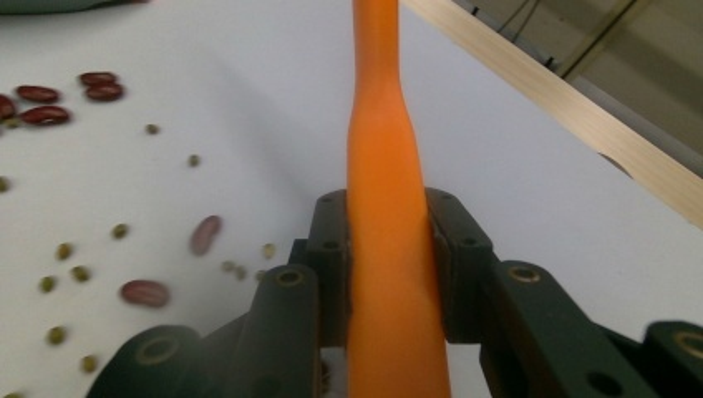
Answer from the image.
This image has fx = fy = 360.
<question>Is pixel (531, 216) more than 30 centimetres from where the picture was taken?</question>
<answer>nope</answer>
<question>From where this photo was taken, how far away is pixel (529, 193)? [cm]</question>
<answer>roughly 20.9 centimetres</answer>
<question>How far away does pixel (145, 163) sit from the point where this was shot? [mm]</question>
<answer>roughly 157 millimetres</answer>
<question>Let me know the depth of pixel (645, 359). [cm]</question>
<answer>roughly 5.7 centimetres</answer>
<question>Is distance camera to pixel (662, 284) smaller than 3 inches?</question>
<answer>nope</answer>
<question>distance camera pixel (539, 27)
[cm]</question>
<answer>roughly 113.4 centimetres</answer>
